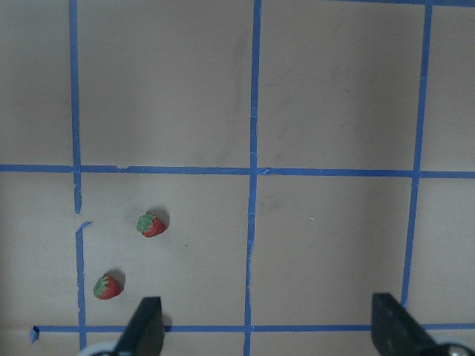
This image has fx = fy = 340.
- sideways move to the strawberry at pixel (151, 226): 13.2 centimeters left.
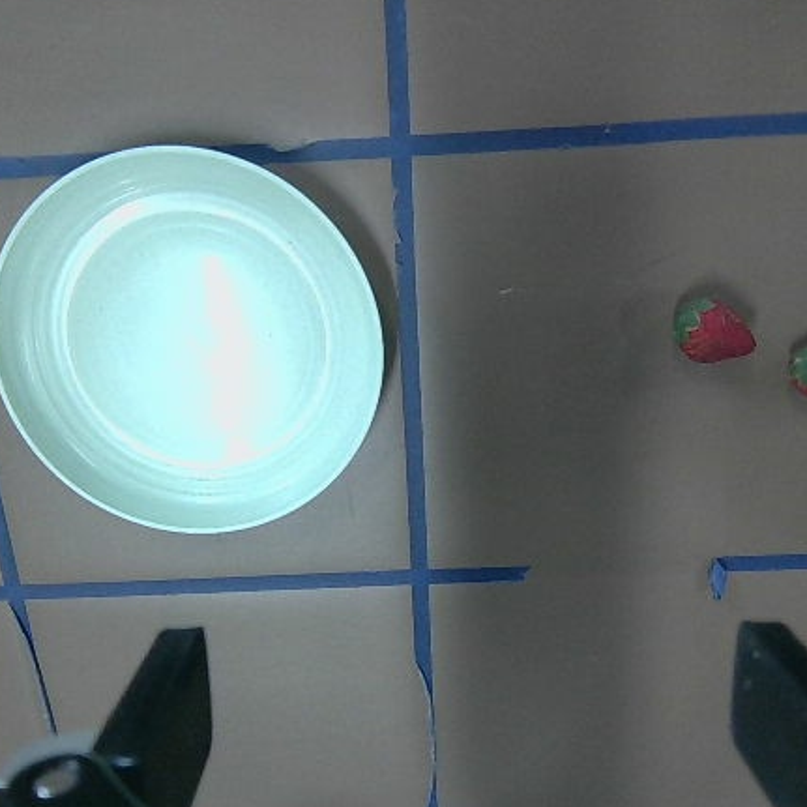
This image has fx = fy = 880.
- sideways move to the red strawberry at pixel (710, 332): 13.0 centimeters right.
